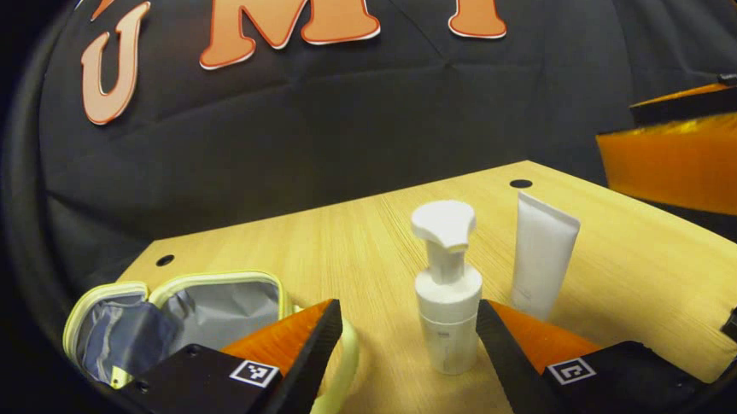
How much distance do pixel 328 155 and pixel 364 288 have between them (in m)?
0.366

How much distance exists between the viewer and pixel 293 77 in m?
0.502

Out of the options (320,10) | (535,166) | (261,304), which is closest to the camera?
(261,304)

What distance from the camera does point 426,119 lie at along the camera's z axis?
1.977 ft

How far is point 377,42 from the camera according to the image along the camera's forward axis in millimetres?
489

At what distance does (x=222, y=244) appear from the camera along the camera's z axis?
58.7 centimetres

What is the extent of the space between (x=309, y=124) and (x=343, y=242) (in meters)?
0.298

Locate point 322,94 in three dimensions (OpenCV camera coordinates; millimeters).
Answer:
(-106, -270, 535)

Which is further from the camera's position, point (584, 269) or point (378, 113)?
point (378, 113)

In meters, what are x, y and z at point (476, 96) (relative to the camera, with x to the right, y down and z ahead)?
(0.261, -0.311, 0.588)

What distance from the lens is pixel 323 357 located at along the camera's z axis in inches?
4.22

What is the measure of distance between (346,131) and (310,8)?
33.0cm

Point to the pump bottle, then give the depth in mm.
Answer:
[447, 302], 154 mm

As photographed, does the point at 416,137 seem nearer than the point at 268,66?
No

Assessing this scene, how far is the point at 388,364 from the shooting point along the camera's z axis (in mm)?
244

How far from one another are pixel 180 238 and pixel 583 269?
0.916m

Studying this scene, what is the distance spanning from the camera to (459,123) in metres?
0.621

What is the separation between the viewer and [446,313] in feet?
0.522
